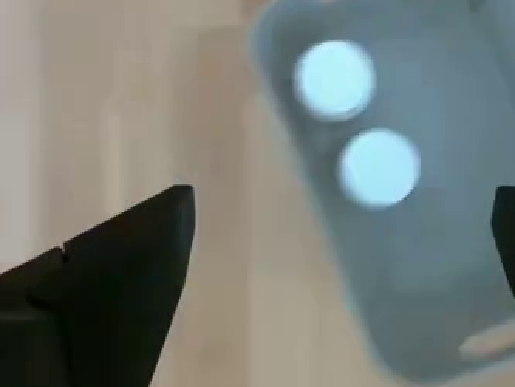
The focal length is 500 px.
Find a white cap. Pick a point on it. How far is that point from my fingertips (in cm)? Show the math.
Where the fingertips would meet: pixel (348, 212), depth ≈ 11.0 cm
White cap: pixel (333, 75), depth ≈ 23.9 cm
Ahead = object depth - fingertip depth = 23.9 - 11.0 = 12.9 cm
Right of the fingertips ≈ 0.5 cm
Down from the fingertips ≈ -4.2 cm
Straight-line distance = √(ahead² + right² + down²) = √(12.9² + 0.5² + (-4.2)²) = 13.6 cm
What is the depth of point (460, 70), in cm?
30.5
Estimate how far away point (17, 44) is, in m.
0.34
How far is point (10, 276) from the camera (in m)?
0.07
